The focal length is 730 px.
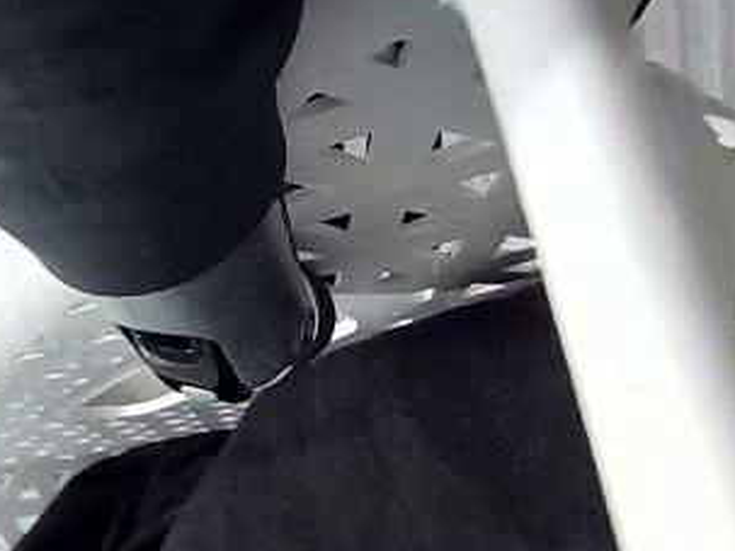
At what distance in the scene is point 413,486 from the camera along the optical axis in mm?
130

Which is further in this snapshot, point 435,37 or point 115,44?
point 435,37

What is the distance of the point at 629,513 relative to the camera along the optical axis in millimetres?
54

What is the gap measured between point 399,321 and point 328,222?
39 millimetres

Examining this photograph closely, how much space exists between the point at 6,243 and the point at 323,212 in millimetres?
52

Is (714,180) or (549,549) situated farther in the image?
(549,549)

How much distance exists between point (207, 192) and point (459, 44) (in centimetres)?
3.4

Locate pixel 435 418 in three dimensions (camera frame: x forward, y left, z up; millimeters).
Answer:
(131, -12, -25)

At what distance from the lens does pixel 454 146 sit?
10.2cm

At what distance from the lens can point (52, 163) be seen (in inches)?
2.33

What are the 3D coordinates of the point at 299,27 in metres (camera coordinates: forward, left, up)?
(0.070, 0.007, 0.024)

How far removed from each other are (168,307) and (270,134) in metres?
0.024

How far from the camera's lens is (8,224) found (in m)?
0.066

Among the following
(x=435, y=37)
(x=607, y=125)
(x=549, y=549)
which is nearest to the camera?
(x=607, y=125)

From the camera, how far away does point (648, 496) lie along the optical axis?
53mm

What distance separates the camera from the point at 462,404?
129 mm

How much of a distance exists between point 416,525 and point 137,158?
9.0cm

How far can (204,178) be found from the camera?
67 mm

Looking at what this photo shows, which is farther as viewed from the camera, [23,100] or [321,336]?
[321,336]

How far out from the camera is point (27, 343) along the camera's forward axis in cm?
12.3

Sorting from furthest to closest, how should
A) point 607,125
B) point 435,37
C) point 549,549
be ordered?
1. point 549,549
2. point 435,37
3. point 607,125

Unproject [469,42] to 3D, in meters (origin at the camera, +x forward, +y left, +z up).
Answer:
(0.081, -0.011, 0.026)
